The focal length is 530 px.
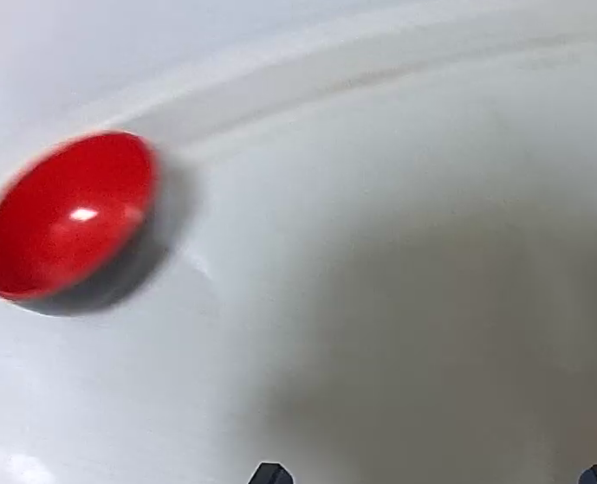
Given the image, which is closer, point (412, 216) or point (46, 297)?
point (46, 297)

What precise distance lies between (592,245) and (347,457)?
0.581 ft

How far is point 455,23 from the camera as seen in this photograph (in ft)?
1.226

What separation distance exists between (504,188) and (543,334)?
102 mm

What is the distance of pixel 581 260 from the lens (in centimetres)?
25.7

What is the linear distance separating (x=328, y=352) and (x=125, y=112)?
21.6cm

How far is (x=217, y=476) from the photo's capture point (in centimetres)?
21.7

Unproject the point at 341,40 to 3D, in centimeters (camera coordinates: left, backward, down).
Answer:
(-2.4, -36.0, -14.3)

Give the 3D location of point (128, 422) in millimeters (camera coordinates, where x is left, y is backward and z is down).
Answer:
(87, -242, 83)

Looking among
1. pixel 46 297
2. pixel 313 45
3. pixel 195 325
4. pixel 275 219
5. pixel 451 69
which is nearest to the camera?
pixel 46 297

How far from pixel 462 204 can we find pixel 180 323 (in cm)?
16.9

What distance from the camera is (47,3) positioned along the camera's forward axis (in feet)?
0.908

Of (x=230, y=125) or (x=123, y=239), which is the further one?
(x=230, y=125)

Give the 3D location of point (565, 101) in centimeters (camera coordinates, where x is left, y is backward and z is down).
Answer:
(-19.0, -35.1, -11.2)

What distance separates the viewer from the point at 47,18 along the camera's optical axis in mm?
284

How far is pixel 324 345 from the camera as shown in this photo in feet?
0.821

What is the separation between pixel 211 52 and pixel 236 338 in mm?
198

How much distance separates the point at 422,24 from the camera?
0.368 m

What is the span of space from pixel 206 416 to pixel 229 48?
23.8 centimetres

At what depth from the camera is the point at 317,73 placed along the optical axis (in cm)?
37.0

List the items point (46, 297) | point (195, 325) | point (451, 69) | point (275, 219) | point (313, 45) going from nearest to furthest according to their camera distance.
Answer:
1. point (46, 297)
2. point (195, 325)
3. point (275, 219)
4. point (313, 45)
5. point (451, 69)

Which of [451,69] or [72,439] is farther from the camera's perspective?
[451,69]

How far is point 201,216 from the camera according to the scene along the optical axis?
1.057ft
